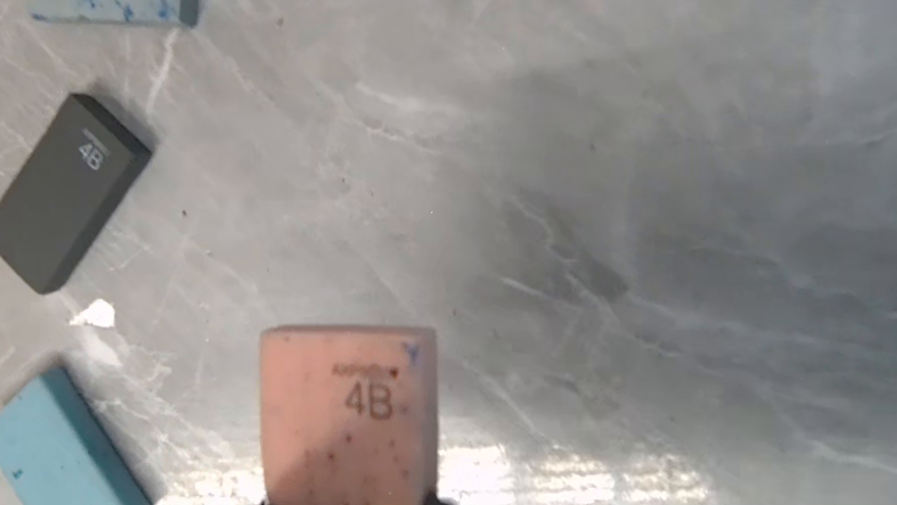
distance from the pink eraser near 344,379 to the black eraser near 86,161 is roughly 4.4 inches
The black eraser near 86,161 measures 1.1 inches across.
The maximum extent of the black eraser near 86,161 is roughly 1.8 inches.
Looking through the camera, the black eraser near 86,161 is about 7.0 inches away.
